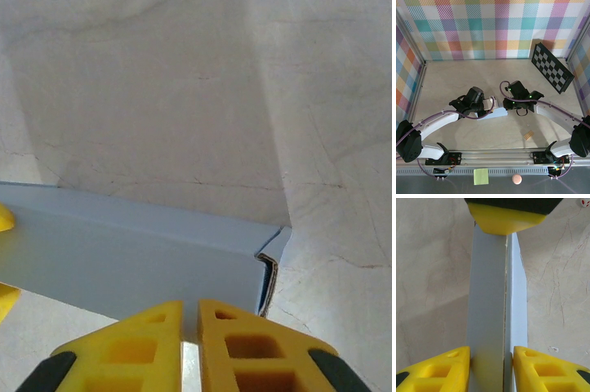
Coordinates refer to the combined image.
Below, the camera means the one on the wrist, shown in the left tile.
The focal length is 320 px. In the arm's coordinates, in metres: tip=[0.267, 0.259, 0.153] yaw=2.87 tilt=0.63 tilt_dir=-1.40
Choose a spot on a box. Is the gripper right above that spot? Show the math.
Box: at (140, 253)
Going straight down, the gripper lands at: (249, 265)
Gap right in the picture ≈ -0.019 m
Gap up in the picture ≈ 0.017 m
Picture right, in the arm's axes = (cos(yaw), sin(yaw)) = (cos(2.87), sin(2.87)) = (-0.963, 0.268)
Picture up, in the arm's axes = (-sin(yaw), cos(yaw)) = (-0.268, -0.963)
Move = gap right · picture right + gap up · picture up = -0.019 · (-0.963, 0.268) + 0.017 · (-0.268, -0.963) = (0.014, -0.021) m
New position = tip + move = (0.267, 0.259) + (0.014, -0.021) = (0.281, 0.238) m
Length of the move = √(0.014² + (-0.021)²) = 0.025 m
Lined up (within 0.02 m)? 0.025 ≥ 0.02, so no
